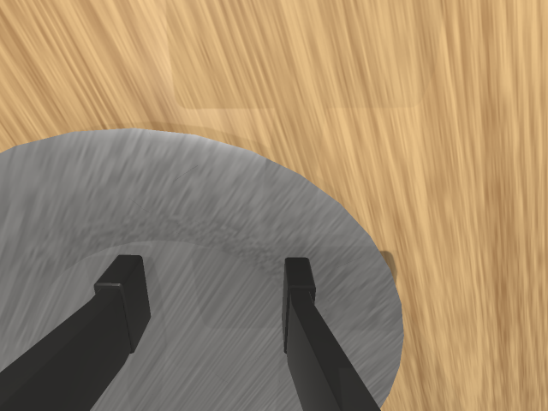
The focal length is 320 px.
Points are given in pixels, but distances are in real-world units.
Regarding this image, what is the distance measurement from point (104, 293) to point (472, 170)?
126 millimetres

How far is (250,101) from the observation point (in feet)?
0.322

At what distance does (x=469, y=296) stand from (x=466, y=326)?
0.055 ft

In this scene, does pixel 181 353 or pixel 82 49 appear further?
pixel 181 353

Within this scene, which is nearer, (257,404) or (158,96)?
(158,96)

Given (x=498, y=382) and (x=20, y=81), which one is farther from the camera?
(x=498, y=382)

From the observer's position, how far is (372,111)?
0.102 metres

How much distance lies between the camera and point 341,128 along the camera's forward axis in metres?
0.103

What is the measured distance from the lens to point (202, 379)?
137mm

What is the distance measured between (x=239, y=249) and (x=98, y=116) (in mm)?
61

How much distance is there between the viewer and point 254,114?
0.100 meters

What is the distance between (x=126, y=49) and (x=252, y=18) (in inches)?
1.46

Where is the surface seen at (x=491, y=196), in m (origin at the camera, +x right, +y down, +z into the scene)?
(0.080, -0.003, 0.117)

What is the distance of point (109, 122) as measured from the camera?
0.097 metres

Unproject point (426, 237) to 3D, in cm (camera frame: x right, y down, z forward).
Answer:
(5.9, 1.2, 12.2)

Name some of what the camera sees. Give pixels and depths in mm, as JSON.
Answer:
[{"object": "plate", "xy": [194, 262], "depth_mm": 114}]

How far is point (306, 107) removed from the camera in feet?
0.328

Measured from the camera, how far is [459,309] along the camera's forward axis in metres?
0.137
